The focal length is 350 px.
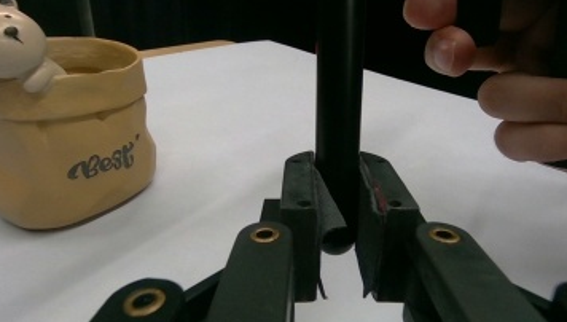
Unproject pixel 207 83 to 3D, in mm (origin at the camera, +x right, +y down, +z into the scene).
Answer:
(-84, -86, 392)

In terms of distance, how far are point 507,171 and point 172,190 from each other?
273 mm

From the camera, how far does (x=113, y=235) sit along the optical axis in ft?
0.592

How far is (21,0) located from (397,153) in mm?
1667

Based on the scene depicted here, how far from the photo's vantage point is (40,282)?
5.98 inches

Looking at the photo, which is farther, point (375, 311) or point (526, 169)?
point (526, 169)

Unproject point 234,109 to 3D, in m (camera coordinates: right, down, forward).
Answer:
(-0.047, -0.050, 0.339)

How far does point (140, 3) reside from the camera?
2.015 metres

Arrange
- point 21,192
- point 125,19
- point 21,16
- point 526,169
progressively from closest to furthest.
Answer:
point 21,16 < point 21,192 < point 526,169 < point 125,19

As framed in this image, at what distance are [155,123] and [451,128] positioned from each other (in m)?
0.294

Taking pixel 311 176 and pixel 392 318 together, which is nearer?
pixel 311 176

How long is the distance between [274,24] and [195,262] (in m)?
1.374

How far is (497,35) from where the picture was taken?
0.152 metres

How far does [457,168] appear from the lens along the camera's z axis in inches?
11.22

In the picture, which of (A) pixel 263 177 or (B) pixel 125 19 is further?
(B) pixel 125 19

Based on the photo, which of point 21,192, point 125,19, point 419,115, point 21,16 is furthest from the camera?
point 125,19

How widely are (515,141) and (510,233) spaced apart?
0.306 feet

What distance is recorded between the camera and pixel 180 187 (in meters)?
0.221

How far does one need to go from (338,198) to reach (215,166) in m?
0.171

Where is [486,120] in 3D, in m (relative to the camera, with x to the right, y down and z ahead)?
(0.240, -0.048, 0.396)

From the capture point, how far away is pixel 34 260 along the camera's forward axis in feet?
0.529

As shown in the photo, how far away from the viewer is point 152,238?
181 mm

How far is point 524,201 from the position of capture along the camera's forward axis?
9.88 inches
